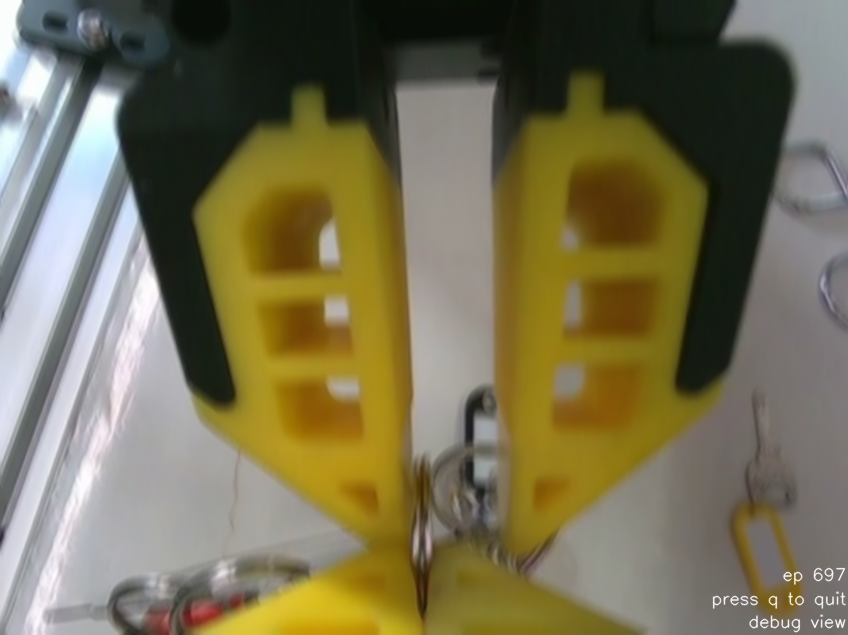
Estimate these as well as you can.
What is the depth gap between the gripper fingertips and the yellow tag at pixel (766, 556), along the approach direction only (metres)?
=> 0.147 meters
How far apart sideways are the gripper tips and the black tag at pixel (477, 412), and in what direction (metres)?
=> 0.024 meters right
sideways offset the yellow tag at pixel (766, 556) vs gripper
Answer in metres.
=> 0.152 meters right
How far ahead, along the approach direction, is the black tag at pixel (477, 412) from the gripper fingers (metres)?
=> 0.173 meters
